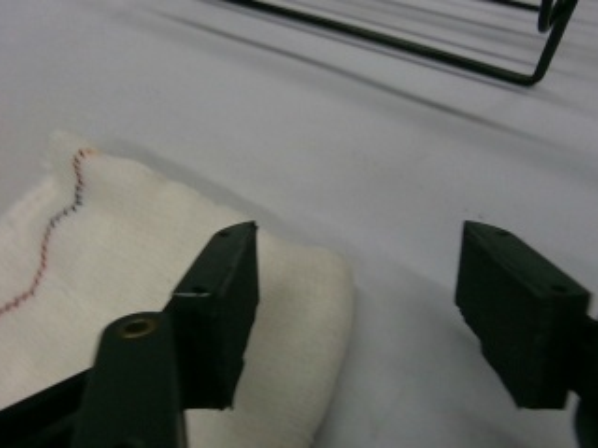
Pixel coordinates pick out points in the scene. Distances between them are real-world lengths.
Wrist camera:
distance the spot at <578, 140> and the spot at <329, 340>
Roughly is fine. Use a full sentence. The distance from the spot at <578, 140> to the spot at <329, 340> is 116 mm.
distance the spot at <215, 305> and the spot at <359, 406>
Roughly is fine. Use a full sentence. The distance from the spot at <215, 305> to the spot at <359, 406> is 64 mm.
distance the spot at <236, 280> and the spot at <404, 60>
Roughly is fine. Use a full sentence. The distance from the spot at <236, 280> to the spot at <404, 60> is 146 mm.
